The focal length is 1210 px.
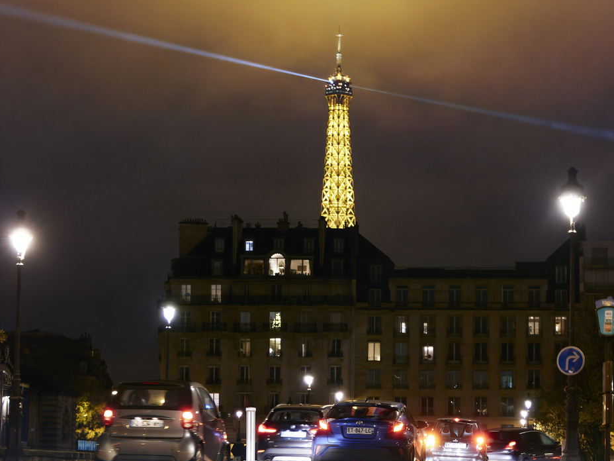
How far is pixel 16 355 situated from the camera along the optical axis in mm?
30786

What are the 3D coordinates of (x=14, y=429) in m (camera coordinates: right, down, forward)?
(-6.72, 4.58, 28.08)

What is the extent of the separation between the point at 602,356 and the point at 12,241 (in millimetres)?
28321

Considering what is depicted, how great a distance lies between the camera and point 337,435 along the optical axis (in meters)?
21.5

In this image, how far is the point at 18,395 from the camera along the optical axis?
3015 centimetres

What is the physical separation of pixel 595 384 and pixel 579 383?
2114 mm

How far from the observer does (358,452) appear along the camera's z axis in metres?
21.5

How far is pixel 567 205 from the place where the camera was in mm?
26212

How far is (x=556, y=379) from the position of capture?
2607 inches

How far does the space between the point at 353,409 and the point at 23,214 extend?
11857mm

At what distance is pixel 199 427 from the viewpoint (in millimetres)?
20735

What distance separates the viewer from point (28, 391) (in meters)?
78.3

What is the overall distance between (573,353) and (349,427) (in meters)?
4.95

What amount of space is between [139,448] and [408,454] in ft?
16.0

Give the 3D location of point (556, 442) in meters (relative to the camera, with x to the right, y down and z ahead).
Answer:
(7.62, 6.47, 36.59)

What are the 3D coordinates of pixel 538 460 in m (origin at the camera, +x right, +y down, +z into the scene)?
(6.94, 6.88, 35.79)

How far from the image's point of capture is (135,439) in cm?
2054
